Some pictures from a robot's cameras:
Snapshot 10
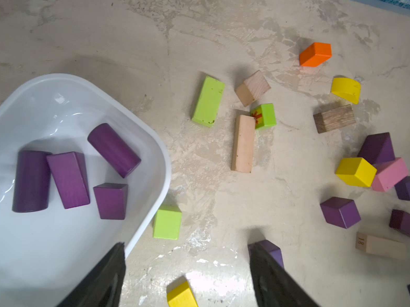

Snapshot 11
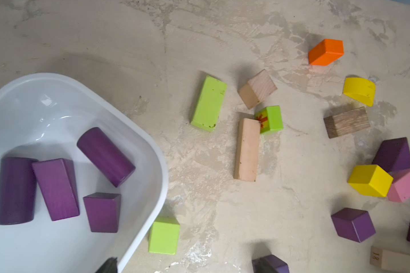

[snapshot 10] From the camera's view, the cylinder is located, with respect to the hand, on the left.
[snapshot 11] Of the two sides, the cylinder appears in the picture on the left.
